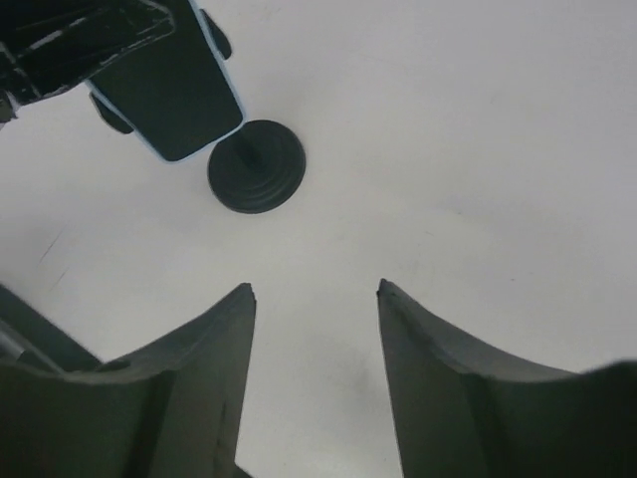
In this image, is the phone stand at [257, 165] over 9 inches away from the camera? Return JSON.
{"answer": true}
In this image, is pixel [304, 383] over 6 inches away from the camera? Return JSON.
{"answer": true}
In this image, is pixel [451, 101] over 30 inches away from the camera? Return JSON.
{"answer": false}
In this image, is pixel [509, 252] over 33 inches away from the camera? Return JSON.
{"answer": false}
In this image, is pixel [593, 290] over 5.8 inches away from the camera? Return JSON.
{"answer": true}
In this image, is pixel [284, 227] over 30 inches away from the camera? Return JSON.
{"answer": false}
